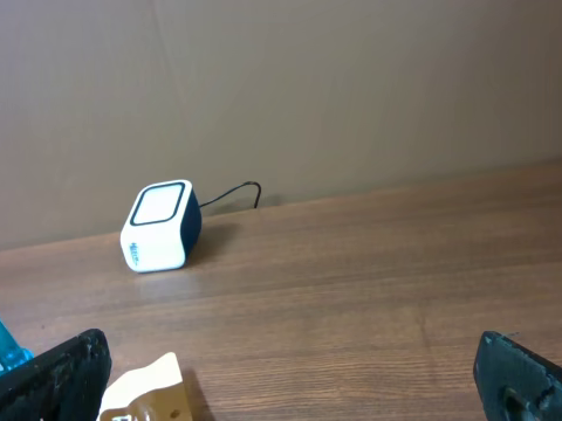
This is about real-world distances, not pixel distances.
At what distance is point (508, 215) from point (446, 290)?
0.167m

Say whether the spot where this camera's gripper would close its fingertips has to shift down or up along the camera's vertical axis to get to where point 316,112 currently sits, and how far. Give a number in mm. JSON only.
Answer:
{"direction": "up", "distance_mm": 184}

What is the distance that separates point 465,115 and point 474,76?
0.183 ft

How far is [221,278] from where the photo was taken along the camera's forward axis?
1.567 ft

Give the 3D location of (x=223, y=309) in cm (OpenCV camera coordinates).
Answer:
(-6.4, 11.0, 42.4)

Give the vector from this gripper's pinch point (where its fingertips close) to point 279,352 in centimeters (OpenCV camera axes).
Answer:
(-0.4, 9.5, 25.2)

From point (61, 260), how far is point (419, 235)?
22.25 inches

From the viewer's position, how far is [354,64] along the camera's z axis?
545 millimetres

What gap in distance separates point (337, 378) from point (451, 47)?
46.6 cm

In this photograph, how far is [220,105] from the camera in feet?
1.932

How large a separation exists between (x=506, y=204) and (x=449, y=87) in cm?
18.8

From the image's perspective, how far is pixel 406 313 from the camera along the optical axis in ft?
1.158

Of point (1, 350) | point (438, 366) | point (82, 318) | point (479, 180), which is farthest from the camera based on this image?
point (479, 180)

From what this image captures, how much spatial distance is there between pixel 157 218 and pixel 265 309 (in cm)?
21.5

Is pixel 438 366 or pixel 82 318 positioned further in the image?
pixel 82 318

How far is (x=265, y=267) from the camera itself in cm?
48.1

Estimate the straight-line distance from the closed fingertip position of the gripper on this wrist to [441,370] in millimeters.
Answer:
249

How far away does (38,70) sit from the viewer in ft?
1.943

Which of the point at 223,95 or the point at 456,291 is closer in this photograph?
the point at 456,291

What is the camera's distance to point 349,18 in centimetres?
51.9

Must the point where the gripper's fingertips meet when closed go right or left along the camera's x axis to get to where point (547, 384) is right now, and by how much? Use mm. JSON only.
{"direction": "right", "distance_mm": 46}

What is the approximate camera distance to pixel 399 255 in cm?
44.0

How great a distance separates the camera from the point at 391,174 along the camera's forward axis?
612 millimetres

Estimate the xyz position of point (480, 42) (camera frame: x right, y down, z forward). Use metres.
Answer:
(0.278, -0.234, 0.514)

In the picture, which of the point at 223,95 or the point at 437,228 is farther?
the point at 223,95

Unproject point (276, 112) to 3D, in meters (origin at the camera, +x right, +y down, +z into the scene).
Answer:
(-0.005, -0.151, 0.585)

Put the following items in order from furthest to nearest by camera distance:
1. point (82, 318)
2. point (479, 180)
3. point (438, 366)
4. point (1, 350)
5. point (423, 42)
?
point (479, 180), point (423, 42), point (82, 318), point (1, 350), point (438, 366)
